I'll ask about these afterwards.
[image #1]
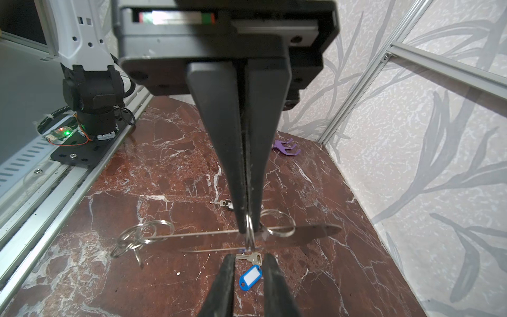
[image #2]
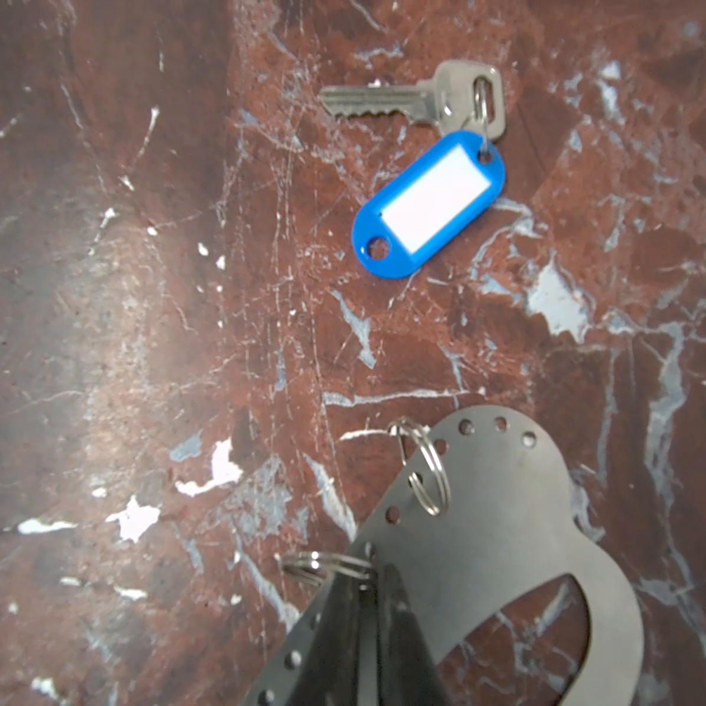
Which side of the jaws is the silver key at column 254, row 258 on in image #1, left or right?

right

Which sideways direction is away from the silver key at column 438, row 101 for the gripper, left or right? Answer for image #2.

left

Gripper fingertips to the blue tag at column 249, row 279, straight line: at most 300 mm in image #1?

yes

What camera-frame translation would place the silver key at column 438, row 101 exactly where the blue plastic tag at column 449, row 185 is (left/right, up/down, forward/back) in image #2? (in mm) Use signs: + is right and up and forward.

[3, -24, -4]

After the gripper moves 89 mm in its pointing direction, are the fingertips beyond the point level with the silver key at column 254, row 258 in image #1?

no

